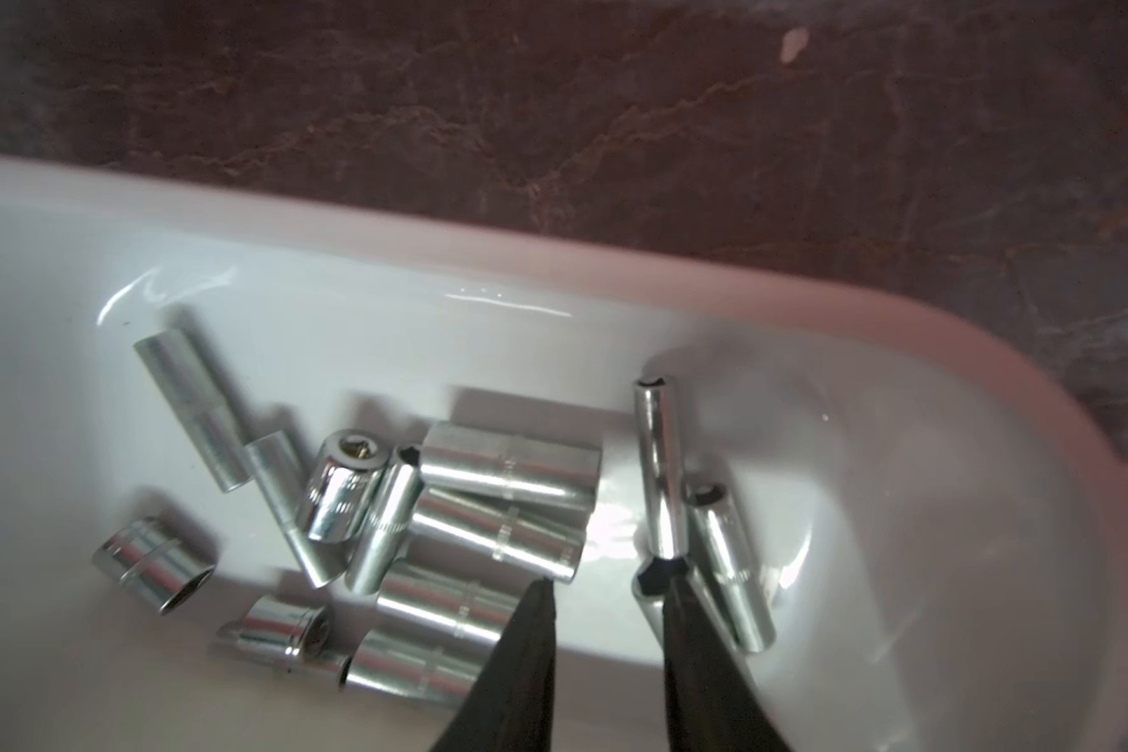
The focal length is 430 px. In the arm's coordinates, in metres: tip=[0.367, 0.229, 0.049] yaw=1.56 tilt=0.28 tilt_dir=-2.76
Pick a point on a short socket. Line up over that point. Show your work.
Short socket: at (146, 559)
Where the gripper would land: (617, 520)
Error right in the image ~ -0.151 m
Error up in the image ~ -0.018 m
Image right, in the arm's axes = (cos(yaw), sin(yaw)) = (cos(1.56), sin(1.56)) = (0.011, 1.000)
Image up, in the arm's axes = (-sin(yaw), cos(yaw)) = (-1.000, 0.011)
Move = error right * image right + error up * image up = -0.151 * (0.011, 1.000) + (-0.018) * (-1.000, 0.011) = (0.016, -0.151) m
Goal = tip + move = (0.367, 0.229) + (0.016, -0.151) = (0.383, 0.078) m
Length of the move = sqrt(0.016**2 + (-0.151)**2) = 0.152 m
Lined up to begin with (within 0.02 m)? 0.152 >= 0.02, so no
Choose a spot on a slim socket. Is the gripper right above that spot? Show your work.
Slim socket: at (175, 366)
Where the gripper would land: (617, 520)
Error right in the image ~ -0.129 m
Error up in the image ~ 0.042 m
Image right, in the arm's axes = (cos(yaw), sin(yaw)) = (cos(1.56), sin(1.56)) = (0.011, 1.000)
Image up, in the arm's axes = (-sin(yaw), cos(yaw)) = (-1.000, 0.011)
Move = error right * image right + error up * image up = -0.129 * (0.011, 1.000) + 0.042 * (-1.000, 0.011) = (-0.043, -0.129) m
Goal = tip + move = (0.367, 0.229) + (-0.043, -0.129) = (0.324, 0.100) m
Length of the move = sqrt((-0.043)**2 + (-0.129)**2) = 0.136 m
Lined up (within 0.02 m)? 0.136 >= 0.02, so no
